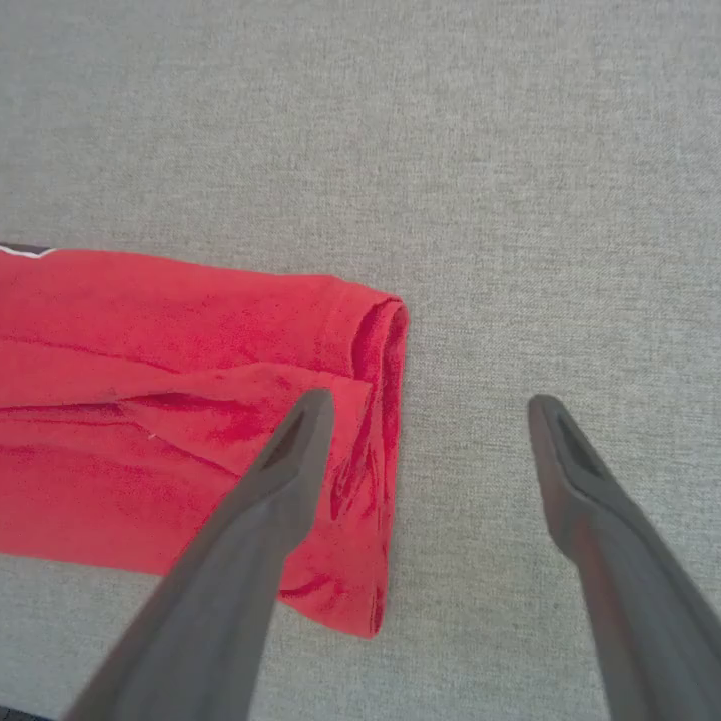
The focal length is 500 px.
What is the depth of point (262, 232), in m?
0.198
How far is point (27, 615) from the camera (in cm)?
20.0
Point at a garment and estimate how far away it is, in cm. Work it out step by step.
Location: (34, 397)
Endpoints: (60, 560), (96, 253)
Size in pixels = sqrt((96 - 60)^2 + (560 - 253)^2) = 309 px
Actual size: about 12.2 cm
Depth = focal length * actual size / size in pixels = 500 * 12.2 / 309 = 19.7 cm
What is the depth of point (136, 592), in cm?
19.1
